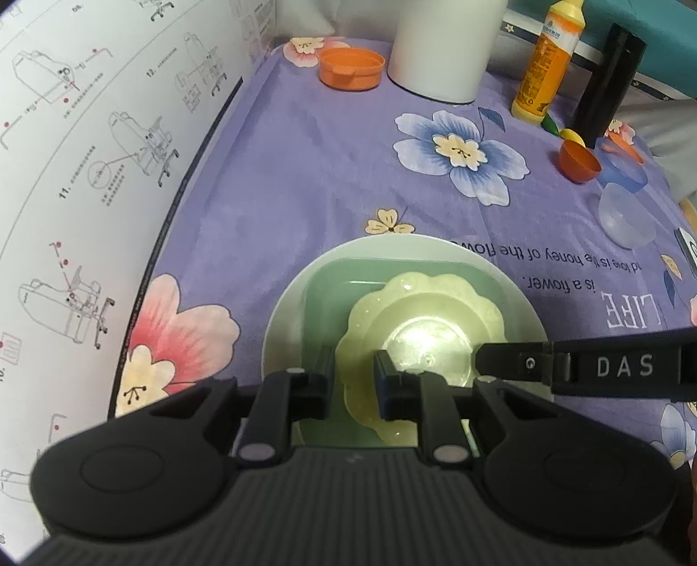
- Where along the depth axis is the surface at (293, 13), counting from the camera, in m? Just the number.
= 0.438
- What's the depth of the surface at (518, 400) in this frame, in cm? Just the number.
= 8.0
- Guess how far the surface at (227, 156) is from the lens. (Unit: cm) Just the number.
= 29.1
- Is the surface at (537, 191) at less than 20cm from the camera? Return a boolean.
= false
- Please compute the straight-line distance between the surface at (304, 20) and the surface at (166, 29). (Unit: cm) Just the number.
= 33.6
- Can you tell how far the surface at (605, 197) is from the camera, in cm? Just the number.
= 30.3
